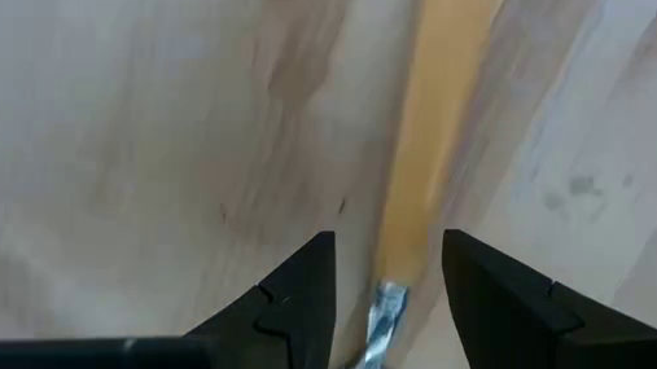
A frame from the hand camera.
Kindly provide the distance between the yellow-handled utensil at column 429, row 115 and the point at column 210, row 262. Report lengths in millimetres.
Approximately 70 mm.
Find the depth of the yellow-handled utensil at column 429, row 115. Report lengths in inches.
Approximately 4.3 in.
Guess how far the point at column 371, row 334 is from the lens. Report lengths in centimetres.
Approximately 12.2 cm.
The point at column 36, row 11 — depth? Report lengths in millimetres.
Approximately 87 mm.
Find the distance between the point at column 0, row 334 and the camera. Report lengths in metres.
Approximately 0.109 m.
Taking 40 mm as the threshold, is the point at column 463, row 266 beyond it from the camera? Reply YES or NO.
YES.
